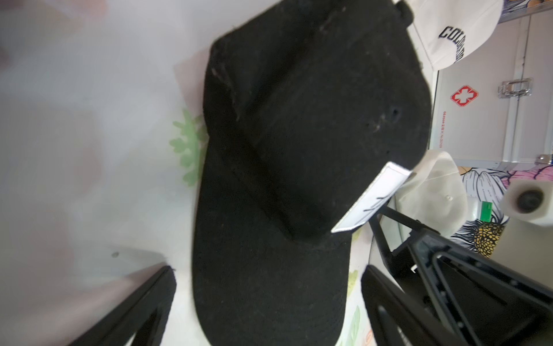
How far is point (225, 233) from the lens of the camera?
110 millimetres

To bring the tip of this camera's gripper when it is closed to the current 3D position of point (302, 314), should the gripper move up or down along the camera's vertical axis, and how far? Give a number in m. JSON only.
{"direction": "down", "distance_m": 0.063}

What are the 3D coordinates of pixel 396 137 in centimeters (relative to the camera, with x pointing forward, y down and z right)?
(8.2, -1.2, 5.3)

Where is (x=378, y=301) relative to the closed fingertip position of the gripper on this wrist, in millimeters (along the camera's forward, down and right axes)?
(-13, 3, 46)

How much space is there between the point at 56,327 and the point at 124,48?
0.344 ft

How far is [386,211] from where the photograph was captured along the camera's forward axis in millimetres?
222

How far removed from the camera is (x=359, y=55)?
78mm

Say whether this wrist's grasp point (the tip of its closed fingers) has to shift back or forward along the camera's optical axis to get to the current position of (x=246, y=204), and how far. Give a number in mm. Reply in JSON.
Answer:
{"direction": "forward", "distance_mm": 19}

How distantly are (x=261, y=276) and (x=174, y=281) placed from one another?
0.054 m

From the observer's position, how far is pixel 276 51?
3.37 inches

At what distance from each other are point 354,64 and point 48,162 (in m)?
0.118

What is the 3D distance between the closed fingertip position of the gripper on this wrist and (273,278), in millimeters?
45

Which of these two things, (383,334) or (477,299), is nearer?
(383,334)

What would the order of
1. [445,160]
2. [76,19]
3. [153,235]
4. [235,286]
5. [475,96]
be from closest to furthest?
[76,19], [153,235], [235,286], [445,160], [475,96]

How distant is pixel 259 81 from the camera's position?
0.082 m

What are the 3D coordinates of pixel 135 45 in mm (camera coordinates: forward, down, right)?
(81, -47, -56)

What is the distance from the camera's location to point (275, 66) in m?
0.083

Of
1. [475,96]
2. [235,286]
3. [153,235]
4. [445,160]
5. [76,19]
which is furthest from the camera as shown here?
[475,96]

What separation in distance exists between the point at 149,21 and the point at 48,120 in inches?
2.07

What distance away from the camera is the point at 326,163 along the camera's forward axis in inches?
3.17

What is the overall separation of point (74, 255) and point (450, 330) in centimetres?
20.0

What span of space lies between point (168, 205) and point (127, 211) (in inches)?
0.65

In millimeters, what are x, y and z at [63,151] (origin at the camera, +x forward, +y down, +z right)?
(70, -5, -75)

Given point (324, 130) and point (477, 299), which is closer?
point (324, 130)

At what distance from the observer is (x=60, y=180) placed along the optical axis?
7.1 cm

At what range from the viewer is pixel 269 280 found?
0.132 m
